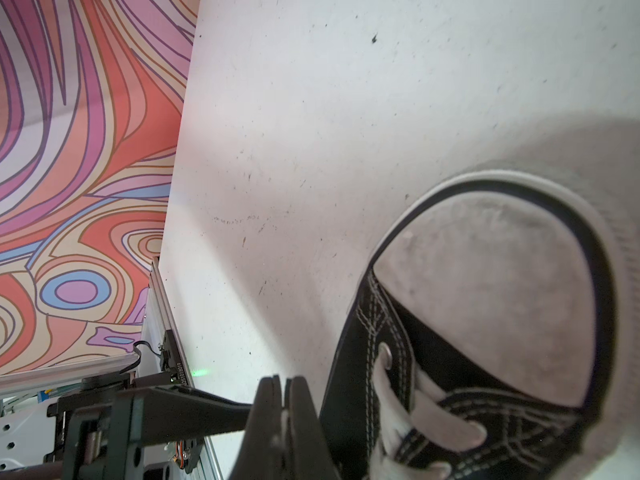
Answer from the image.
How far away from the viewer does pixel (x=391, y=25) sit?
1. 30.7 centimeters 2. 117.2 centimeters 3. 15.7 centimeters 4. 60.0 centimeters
3. 15.7 centimeters

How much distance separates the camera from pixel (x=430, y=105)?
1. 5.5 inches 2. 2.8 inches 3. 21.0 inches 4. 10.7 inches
1. 5.5 inches

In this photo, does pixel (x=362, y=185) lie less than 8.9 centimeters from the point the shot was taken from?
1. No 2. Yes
1. No

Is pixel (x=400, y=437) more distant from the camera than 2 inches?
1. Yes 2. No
1. Yes

